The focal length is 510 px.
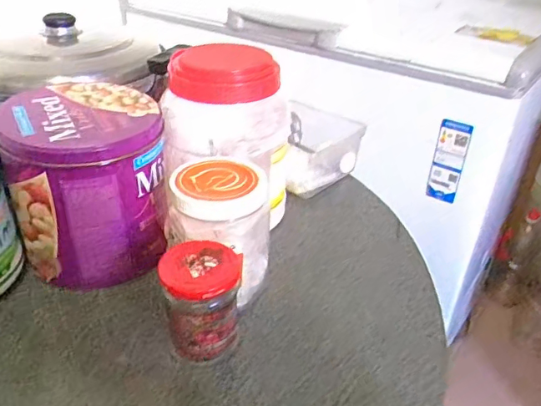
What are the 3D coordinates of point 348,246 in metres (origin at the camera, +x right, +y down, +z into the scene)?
(0.086, 0.047, 0.564)

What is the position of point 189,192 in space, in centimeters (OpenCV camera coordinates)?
(-7.0, -0.9, 43.9)

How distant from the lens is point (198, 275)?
40.2cm

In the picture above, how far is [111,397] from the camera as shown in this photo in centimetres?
41.3

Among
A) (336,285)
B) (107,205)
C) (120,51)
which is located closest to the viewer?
(107,205)

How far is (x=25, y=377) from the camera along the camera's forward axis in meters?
0.425

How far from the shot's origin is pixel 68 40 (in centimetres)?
64.0

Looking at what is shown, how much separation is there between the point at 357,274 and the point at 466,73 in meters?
0.596

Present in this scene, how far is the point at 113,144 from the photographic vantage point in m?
0.453

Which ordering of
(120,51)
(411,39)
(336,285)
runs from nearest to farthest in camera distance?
(336,285) → (120,51) → (411,39)

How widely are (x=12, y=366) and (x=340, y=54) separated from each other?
2.934ft

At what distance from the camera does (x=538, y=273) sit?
1.395m

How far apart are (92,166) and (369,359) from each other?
11.80 inches

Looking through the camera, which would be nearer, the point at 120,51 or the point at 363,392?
the point at 363,392

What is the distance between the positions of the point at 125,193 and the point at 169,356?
0.151m

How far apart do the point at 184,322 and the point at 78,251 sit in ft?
0.473

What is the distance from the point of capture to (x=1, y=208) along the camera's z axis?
0.473 metres

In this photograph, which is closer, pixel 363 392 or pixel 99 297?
pixel 363 392

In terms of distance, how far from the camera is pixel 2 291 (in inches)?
19.38

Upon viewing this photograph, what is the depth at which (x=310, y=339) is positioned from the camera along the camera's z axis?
47.0cm

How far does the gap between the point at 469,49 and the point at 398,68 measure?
0.453 ft

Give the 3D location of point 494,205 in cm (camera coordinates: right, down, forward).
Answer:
(63.7, 0.8, 145.6)

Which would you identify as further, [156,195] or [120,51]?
[120,51]
